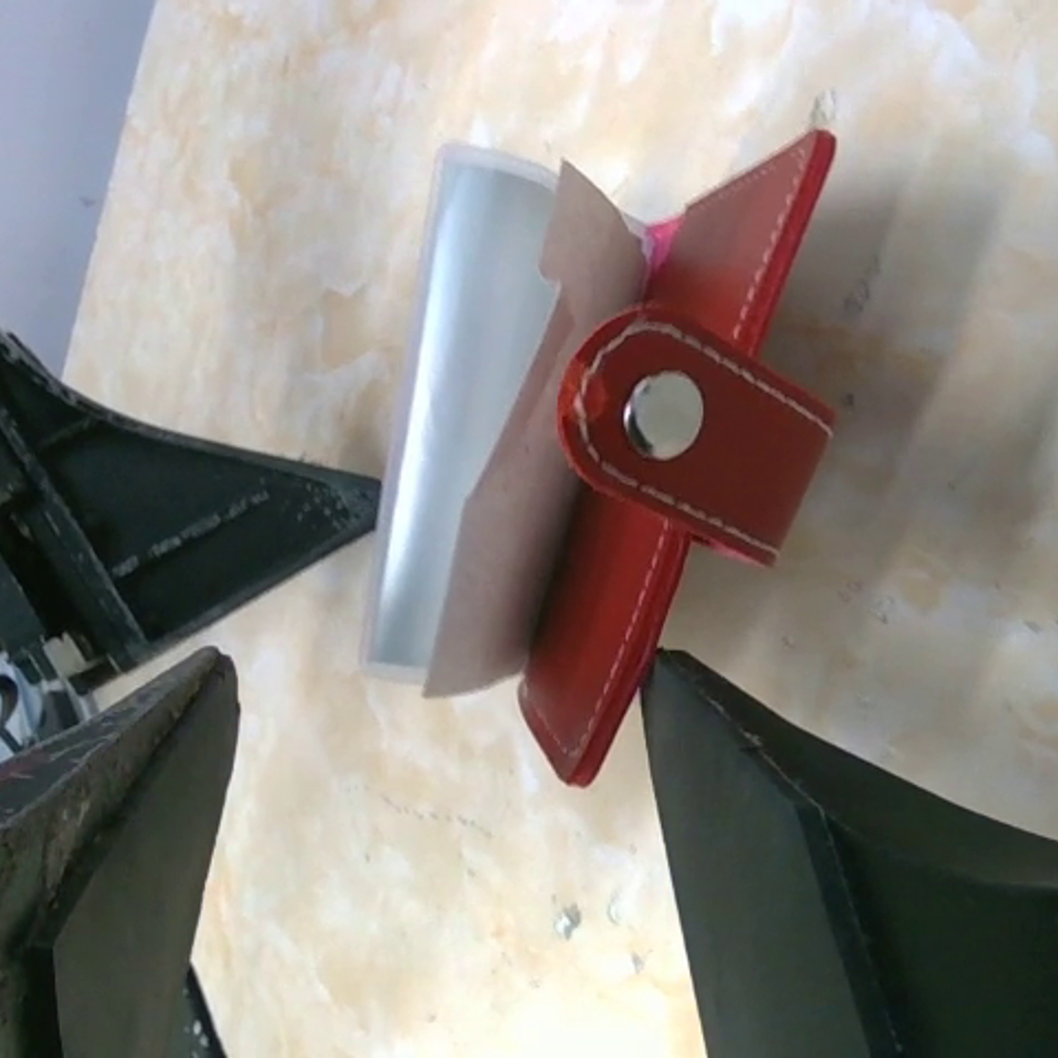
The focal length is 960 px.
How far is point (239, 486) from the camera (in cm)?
26.2
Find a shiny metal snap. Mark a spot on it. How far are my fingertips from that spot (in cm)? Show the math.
Where the fingertips would meet: pixel (444, 667), depth ≈ 14.9 cm
Shiny metal snap: pixel (664, 411), depth ≈ 12.7 cm
Forward = object depth − fingertip depth = 12.7 − 14.9 = -2.2 cm
Right of the fingertips ≈ 3.0 cm
Down from the fingertips ≈ -3.7 cm
Straight-line distance = √(forward² + right² + down²) = √((-2.2)² + 3.0² + (-3.7)²) = 5.2 cm
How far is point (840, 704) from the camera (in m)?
0.167
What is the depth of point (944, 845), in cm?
7.4
